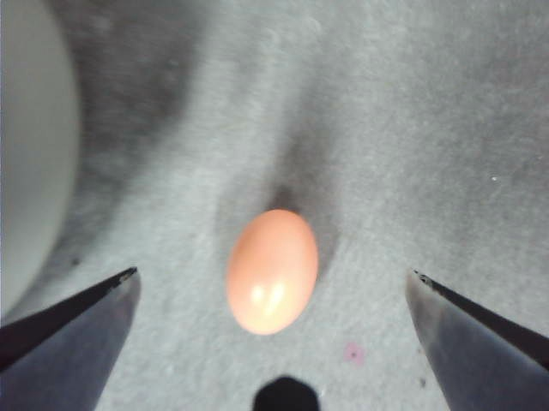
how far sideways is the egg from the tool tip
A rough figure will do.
left 3 mm

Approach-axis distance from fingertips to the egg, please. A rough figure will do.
37 mm

